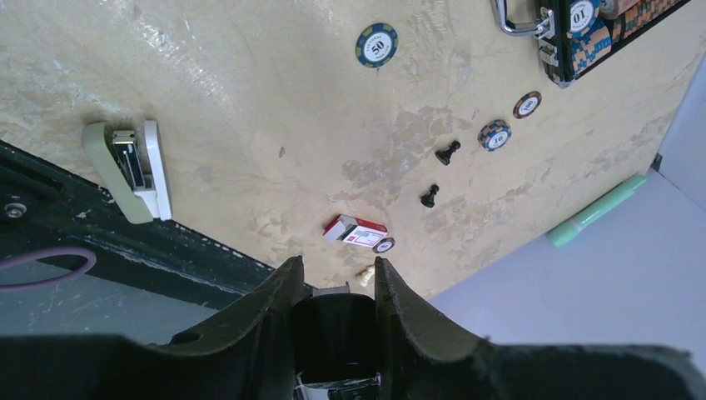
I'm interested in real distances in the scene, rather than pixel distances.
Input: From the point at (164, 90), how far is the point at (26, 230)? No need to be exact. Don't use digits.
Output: Nineteen centimetres
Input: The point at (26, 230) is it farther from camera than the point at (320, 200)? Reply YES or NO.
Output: NO
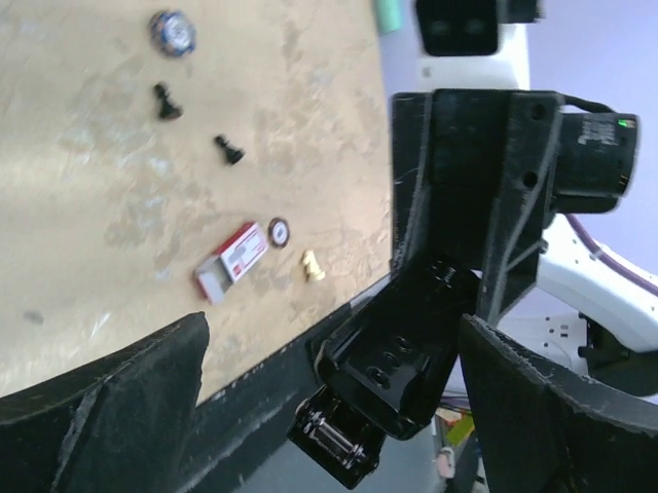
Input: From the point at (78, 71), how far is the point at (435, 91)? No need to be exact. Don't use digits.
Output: Thirty centimetres
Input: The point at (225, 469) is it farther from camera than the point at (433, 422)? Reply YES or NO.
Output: NO
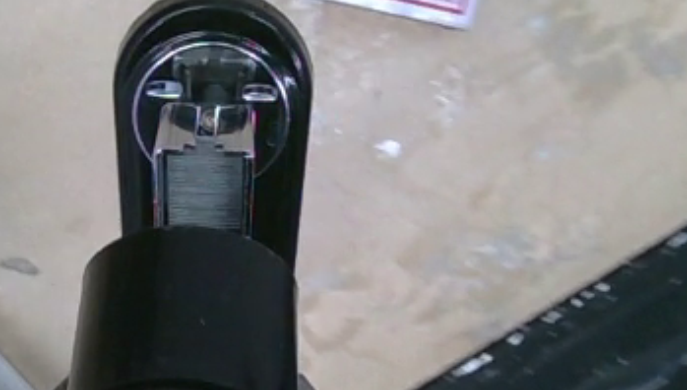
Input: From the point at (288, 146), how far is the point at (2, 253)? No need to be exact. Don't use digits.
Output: Nineteen centimetres
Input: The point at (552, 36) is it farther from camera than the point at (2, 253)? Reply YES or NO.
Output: YES
